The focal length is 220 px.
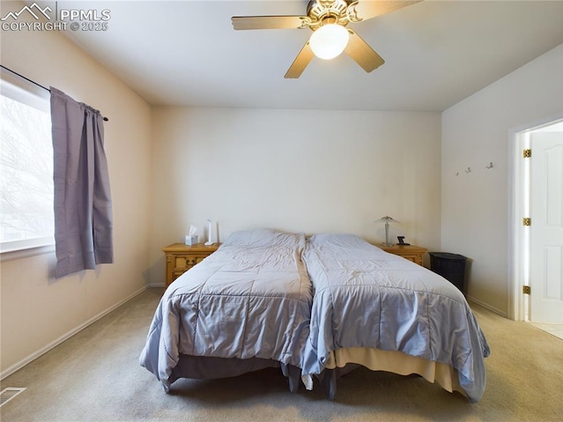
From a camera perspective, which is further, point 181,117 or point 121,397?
point 181,117

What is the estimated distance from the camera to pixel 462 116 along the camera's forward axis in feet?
9.51

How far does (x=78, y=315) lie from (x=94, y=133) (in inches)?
67.1

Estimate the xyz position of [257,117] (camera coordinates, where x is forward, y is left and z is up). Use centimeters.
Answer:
(317, 35, 137)

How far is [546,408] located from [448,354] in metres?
0.69

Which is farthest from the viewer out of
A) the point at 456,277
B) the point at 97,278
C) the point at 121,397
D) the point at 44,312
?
the point at 456,277

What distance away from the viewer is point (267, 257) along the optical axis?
2.04 meters

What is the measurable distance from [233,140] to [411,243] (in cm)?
305

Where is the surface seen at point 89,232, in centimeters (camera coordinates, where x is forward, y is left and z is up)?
(194, 172, -19)

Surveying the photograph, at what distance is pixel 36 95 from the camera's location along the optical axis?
1.66 m

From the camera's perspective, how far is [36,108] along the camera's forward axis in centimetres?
170

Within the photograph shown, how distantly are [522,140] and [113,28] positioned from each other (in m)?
3.97

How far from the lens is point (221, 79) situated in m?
2.44

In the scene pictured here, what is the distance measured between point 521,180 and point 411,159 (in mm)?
1215

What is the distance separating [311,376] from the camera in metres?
1.27

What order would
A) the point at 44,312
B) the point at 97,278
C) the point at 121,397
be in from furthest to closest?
1. the point at 97,278
2. the point at 44,312
3. the point at 121,397

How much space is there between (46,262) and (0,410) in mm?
909

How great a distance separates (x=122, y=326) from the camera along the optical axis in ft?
6.86

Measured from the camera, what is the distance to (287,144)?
10.5ft

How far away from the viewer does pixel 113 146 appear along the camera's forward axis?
2443 mm

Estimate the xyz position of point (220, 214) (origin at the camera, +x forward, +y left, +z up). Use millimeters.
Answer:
(3164, 888, -50)

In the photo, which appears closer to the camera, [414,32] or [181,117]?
[414,32]

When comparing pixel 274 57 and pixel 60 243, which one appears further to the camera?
pixel 274 57
